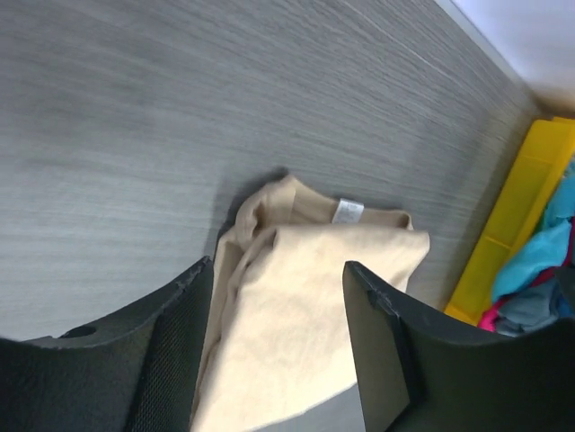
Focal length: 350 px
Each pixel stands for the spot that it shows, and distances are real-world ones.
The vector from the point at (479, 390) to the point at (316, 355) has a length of 287 mm.
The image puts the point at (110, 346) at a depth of 56 mm.
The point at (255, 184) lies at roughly 254 mm from the camera.
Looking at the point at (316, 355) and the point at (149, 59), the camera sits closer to the point at (149, 59).
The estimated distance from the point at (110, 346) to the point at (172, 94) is 170 mm.
